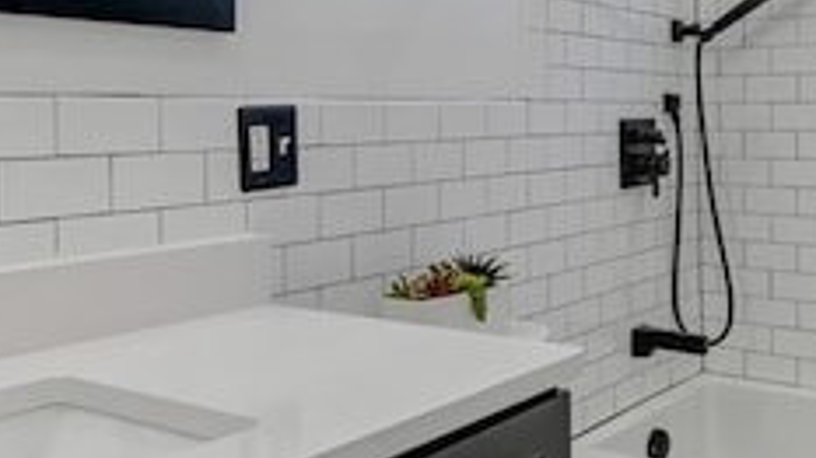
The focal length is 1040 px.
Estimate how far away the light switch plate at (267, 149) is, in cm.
160.5
